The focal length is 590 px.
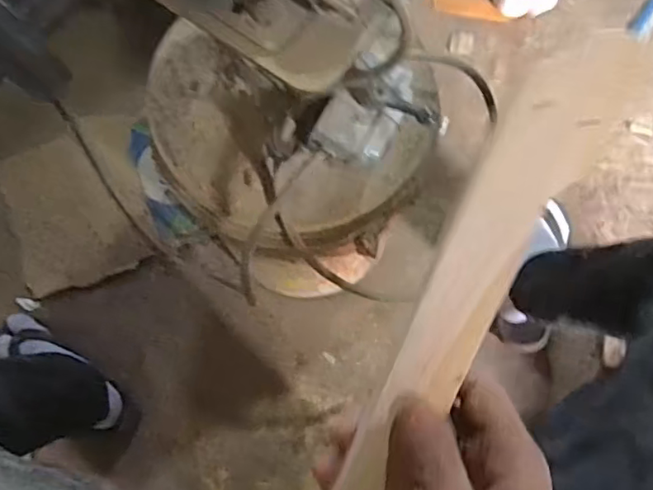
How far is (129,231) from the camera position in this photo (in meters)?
0.932

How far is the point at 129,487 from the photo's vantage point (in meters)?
0.793

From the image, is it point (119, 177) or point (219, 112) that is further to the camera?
point (119, 177)

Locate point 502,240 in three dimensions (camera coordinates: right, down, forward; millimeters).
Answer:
(69, -1, 232)

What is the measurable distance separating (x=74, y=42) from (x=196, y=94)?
0.625 meters

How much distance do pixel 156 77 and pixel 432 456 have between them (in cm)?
50.3

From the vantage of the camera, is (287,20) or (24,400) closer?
(287,20)

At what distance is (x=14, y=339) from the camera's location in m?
0.831

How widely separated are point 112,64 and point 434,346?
1.021 metres

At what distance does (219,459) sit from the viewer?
81.4 cm

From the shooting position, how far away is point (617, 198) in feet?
3.071

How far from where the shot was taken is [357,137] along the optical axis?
476 millimetres

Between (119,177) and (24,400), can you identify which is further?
(119,177)

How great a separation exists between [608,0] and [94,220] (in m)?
0.952

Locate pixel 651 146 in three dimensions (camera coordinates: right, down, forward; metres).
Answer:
(0.529, -0.159, 0.958)

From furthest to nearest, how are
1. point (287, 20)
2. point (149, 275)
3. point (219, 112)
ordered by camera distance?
point (149, 275) > point (219, 112) > point (287, 20)

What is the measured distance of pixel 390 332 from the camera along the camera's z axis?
87.5 cm

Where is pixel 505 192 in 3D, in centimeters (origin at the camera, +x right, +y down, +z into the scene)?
(6.9, -2.0, 22.7)

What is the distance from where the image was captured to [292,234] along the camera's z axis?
1.838ft

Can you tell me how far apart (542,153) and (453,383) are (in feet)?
0.330

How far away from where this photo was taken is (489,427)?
244 millimetres

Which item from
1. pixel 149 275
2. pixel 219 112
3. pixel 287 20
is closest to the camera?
pixel 287 20

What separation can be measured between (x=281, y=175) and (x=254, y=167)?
0.034 m
